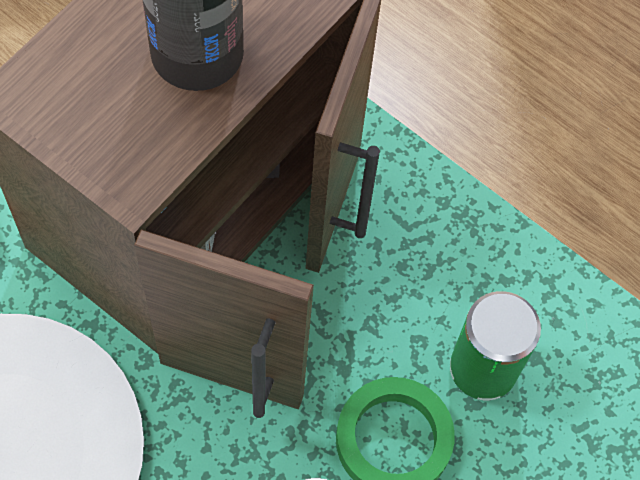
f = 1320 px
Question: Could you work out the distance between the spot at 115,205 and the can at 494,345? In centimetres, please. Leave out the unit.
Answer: 35.8

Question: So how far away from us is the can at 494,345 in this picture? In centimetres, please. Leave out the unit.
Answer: 115.3

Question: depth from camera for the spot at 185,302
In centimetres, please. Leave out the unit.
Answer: 108.2

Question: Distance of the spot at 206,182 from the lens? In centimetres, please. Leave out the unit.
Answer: 117.9

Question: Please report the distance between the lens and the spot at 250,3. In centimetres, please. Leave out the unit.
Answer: 109.8

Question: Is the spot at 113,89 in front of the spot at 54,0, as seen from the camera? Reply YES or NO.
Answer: YES

